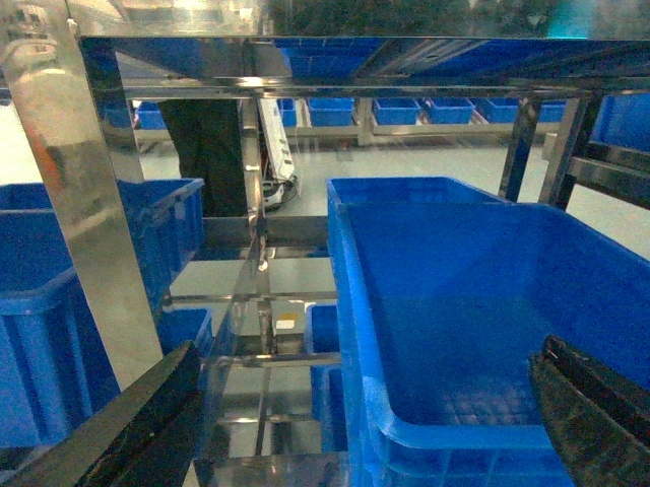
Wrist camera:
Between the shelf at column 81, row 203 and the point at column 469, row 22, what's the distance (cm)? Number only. 21.2
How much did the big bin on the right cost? The photo can't show what the bin cost.
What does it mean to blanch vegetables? Boil briefly, then cool in ice water.
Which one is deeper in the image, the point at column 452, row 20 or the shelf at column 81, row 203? shelf at column 81, row 203
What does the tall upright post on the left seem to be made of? It seems to be made of shiny metal.
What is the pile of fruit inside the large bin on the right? There is no fruit in that bin, which looks empty.
